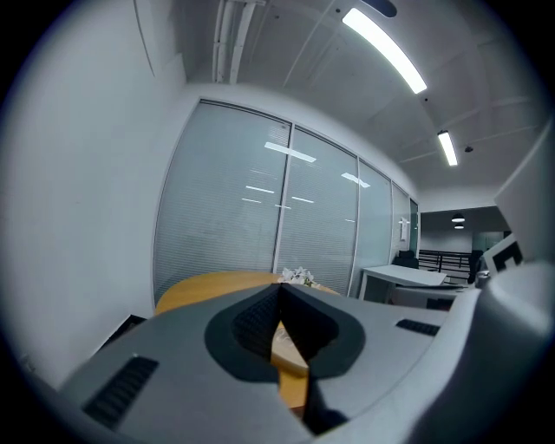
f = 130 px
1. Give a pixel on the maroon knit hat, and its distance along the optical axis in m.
This photo doesn't show any maroon knit hat.
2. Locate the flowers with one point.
[298, 276]
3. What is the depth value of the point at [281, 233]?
Maybe 1.2 m.
